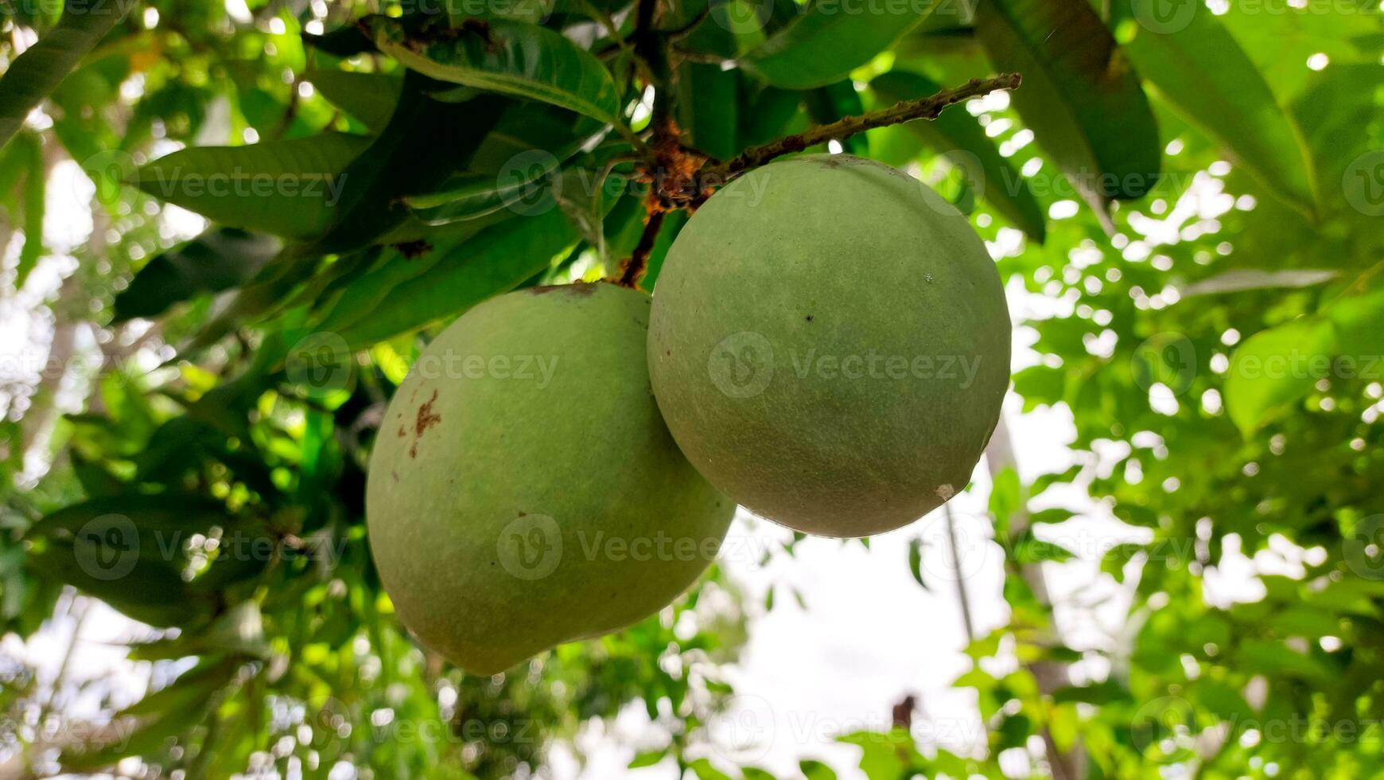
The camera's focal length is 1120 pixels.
The estimated depth of the green leaf at pixel x=507, y=64 from the camera is 29.3 cm.
The real-world distance between the fruit cluster at pixel x=688, y=411 and the thin twig at pixel x=862, y=123 is approximately 8.6 cm.
As far as I can tell, the fruit cluster is 27.3 cm from the camera.
The segment joining the round green mango at pixel x=534, y=481 and the green leaf at pixel x=507, y=64 has a length of 10.9 cm.
The camera depth at the thin twig at pixel x=862, y=123 is 28.3 cm.
When the spot at x=522, y=119 and the round green mango at pixel x=534, y=481 are compared by camera distance, the farther is the spot at x=522, y=119.
The camera's distance to the spot at x=549, y=388 comes out to 29.7 cm.
